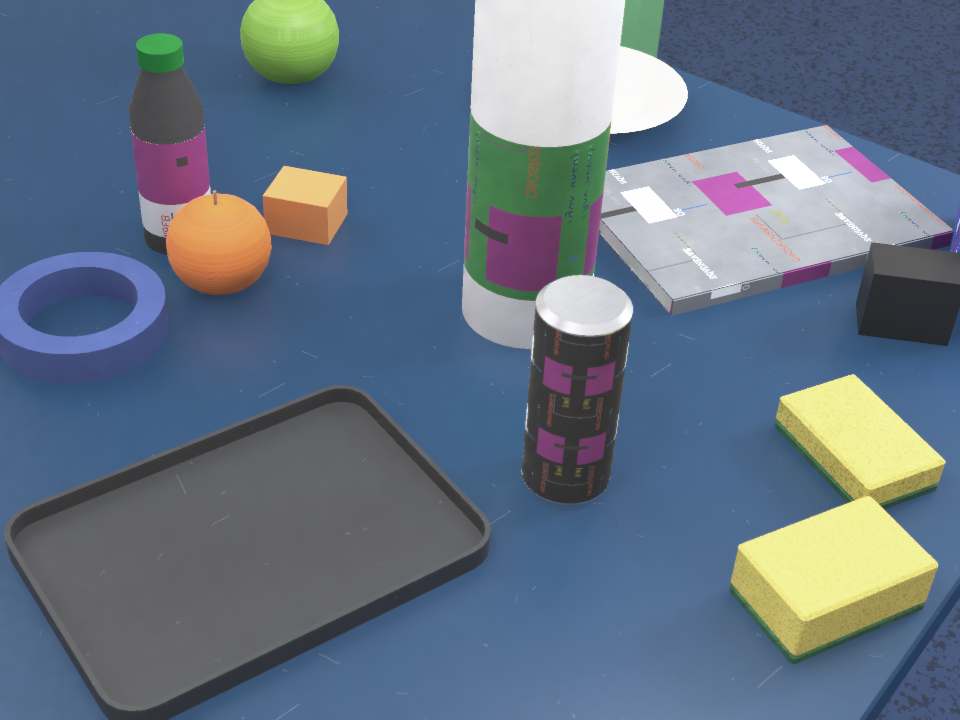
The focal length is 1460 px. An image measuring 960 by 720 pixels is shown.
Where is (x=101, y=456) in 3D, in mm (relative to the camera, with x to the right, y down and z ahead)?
(-227, 58, 873)

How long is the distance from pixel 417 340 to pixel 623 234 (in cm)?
18.5

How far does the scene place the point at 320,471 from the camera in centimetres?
86.7

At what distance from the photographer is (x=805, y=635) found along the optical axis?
0.76 meters

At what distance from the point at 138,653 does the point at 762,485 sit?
1.233 ft

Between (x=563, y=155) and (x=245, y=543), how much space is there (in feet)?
0.97

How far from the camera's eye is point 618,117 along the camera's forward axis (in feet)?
3.96

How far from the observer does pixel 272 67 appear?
3.932ft

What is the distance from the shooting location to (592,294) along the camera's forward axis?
795mm

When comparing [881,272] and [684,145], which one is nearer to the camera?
[881,272]

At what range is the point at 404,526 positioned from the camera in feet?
2.74

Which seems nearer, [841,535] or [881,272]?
[841,535]

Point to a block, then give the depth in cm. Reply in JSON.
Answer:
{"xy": [909, 294], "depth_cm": 97.1}

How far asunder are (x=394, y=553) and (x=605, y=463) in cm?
13.3

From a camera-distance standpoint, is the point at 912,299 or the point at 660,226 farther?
the point at 660,226

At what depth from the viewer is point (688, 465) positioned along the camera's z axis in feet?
2.92

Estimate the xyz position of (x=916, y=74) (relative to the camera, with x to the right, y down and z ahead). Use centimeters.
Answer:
(77.5, -50.7, 259.0)

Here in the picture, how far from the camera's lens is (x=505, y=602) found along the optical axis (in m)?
0.80
